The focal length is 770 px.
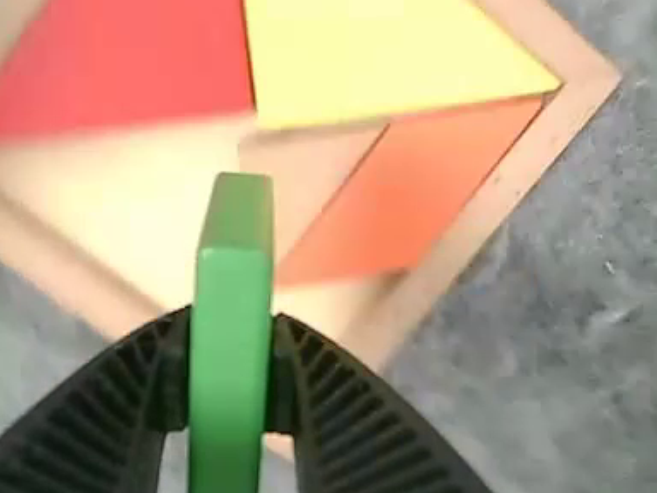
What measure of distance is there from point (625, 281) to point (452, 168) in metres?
0.057

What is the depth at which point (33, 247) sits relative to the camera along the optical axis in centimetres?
17.8

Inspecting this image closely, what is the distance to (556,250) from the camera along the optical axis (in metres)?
0.198

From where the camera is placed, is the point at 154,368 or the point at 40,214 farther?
the point at 40,214

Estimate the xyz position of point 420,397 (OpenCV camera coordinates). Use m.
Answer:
(0.024, 0.039, 0.204)

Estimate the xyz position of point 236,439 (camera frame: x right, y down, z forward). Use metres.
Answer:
(-0.013, 0.028, 0.114)

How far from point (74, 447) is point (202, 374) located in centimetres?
2.3

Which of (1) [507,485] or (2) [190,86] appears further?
(1) [507,485]

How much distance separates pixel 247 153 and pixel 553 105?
0.071 metres

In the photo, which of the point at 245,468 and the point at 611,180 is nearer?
the point at 245,468

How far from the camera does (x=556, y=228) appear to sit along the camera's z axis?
7.74 inches

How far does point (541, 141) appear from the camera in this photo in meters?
0.182

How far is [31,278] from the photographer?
0.181 meters

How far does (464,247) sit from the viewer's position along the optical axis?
0.187m

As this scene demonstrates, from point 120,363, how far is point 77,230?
0.271ft

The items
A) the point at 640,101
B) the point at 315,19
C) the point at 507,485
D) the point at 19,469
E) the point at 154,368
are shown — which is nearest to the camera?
the point at 19,469

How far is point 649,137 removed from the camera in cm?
19.3

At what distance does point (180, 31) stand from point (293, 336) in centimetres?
7.8

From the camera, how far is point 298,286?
0.621ft

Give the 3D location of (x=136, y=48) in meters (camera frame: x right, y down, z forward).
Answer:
(-0.042, -0.043, 0.166)

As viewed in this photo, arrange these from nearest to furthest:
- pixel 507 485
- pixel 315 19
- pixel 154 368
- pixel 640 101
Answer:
pixel 154 368
pixel 315 19
pixel 640 101
pixel 507 485

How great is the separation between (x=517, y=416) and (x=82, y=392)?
13.8cm

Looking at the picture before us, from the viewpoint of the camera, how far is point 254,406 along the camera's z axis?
0.113 meters
